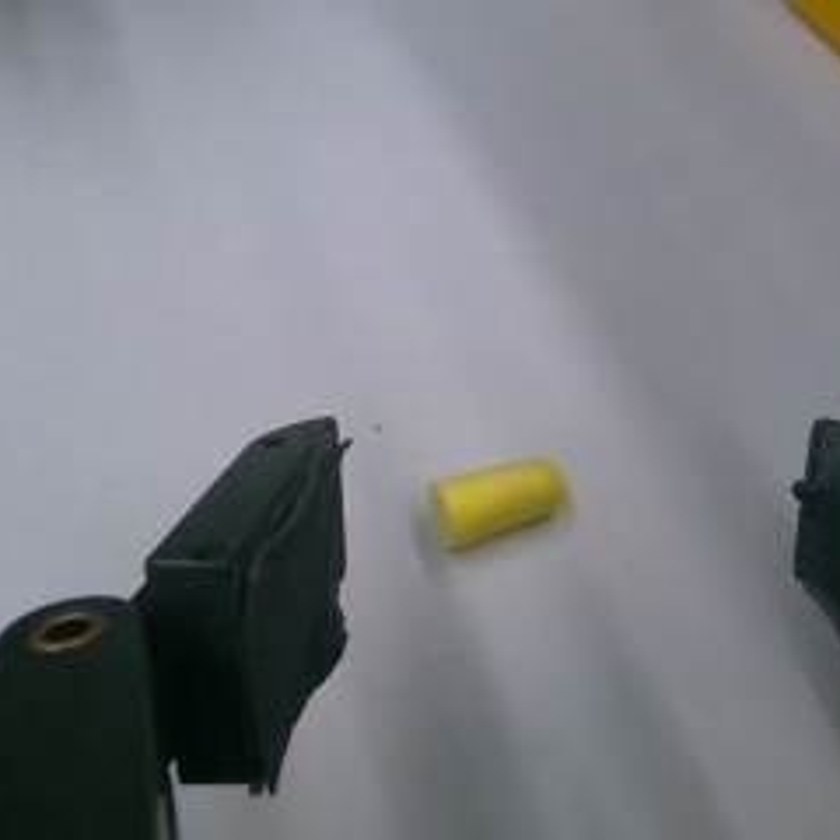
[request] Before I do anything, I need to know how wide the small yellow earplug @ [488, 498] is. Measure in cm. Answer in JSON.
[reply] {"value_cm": 1}
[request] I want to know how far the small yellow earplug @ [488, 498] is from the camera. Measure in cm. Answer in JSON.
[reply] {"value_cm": 13}
